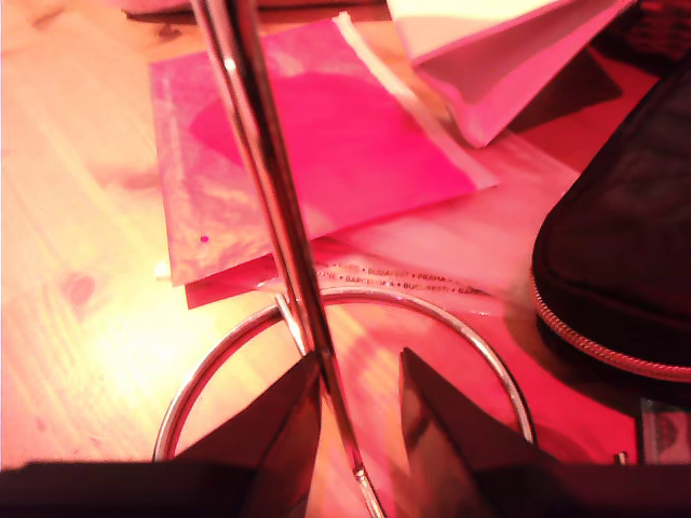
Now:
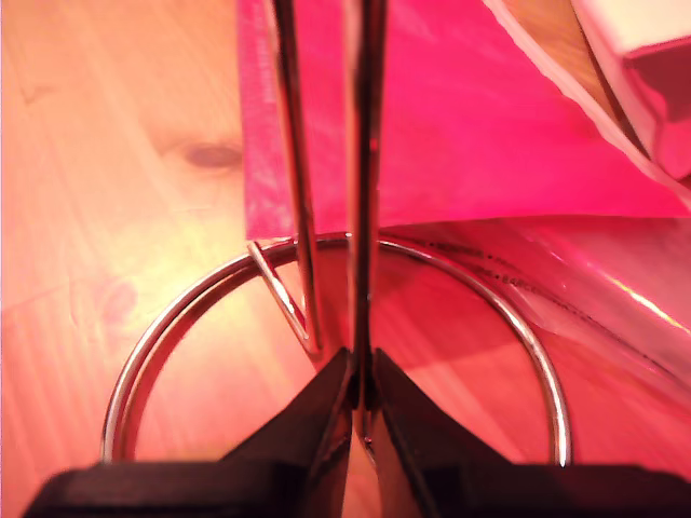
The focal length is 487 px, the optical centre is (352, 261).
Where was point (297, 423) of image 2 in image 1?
on the gripper
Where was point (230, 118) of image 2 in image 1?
[156, 152]
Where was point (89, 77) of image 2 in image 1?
[39, 138]
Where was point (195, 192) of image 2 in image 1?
[132, 208]
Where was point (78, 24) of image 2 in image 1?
[25, 99]
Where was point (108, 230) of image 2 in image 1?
[67, 244]
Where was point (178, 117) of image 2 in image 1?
[114, 157]
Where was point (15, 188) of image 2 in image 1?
out of view
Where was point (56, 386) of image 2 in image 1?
[40, 350]
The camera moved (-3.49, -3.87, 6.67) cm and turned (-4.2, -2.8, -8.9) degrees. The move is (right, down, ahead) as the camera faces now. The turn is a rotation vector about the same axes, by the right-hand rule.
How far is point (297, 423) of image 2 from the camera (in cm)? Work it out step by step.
In image 1: it moves with the camera, so can't triangulate
Depth ~ 9.0 cm
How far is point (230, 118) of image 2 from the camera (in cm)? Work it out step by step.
In image 1: (156, 152)
Lens distortion: small
Without the rotation = (156, 152) rotated by (4.2, 2.8, 8.9) degrees = (201, 89)
Parallax in x = 201 - 230 = -29 px
Pixels from centre = 201 - 352 = -151 px
Depth = (focal length * move right - pixels from centre * move ahead) / parallax = (487 * (-3.49) - (-151) * 6.67) / (-29) = (-1699.63 - (-1007.17)) / (-29) = -692.46 / (-29) = 23.9 cm
